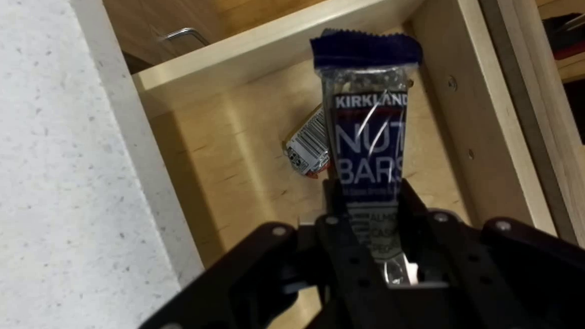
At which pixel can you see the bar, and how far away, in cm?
[368, 133], 14.0 cm

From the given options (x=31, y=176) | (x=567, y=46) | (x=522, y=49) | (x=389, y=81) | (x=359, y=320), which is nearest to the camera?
(x=359, y=320)

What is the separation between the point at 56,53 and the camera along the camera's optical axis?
7.00 inches

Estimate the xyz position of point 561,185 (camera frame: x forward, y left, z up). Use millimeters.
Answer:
(213, -158, -13)

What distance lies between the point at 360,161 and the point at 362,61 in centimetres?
3.8

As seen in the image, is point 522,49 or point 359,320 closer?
point 359,320

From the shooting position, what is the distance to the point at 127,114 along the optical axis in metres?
0.19

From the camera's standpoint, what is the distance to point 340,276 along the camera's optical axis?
0.09 meters

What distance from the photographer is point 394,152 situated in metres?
0.14

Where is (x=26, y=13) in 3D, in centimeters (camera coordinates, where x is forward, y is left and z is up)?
(17.7, 12.7, 7.2)

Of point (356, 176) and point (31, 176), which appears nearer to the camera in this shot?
point (356, 176)

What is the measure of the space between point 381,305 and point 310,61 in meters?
0.27

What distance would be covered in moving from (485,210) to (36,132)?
0.31 m

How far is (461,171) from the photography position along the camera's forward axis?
0.32m

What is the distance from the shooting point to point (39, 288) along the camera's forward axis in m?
0.18

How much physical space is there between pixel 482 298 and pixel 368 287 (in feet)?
0.08

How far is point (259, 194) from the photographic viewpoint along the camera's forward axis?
0.33 meters

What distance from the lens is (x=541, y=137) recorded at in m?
0.21
